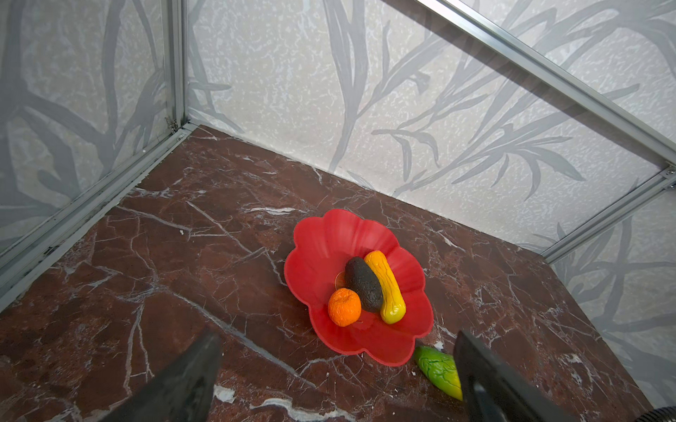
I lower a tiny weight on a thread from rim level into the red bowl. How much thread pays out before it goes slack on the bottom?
5 centimetres.
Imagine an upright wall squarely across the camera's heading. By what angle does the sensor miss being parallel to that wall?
38 degrees.
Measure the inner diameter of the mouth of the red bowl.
23 centimetres.
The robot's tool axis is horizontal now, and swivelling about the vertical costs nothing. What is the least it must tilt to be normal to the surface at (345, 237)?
48 degrees.
